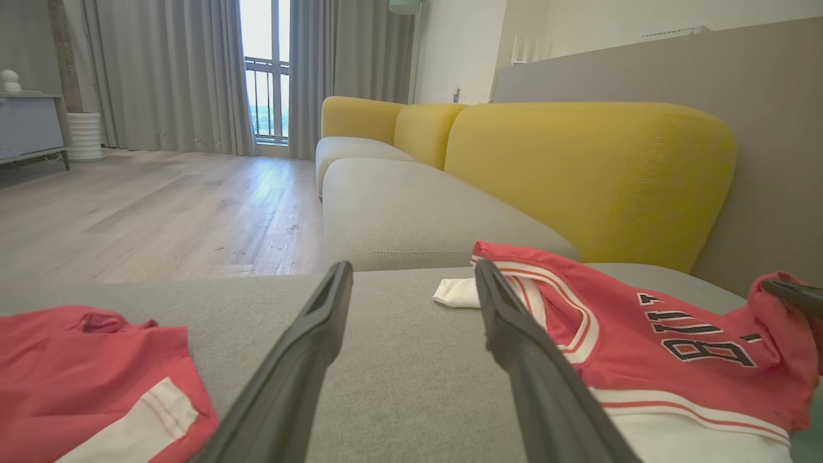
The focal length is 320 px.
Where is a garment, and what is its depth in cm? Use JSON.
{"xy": [104, 397], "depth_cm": 18.9}
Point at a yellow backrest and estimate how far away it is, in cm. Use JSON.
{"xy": [615, 169], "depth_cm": 70.4}
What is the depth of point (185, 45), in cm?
276.9
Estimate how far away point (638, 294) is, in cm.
30.3
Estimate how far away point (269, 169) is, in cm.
269.3
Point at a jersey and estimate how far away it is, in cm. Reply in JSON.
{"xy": [667, 357], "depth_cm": 28.0}
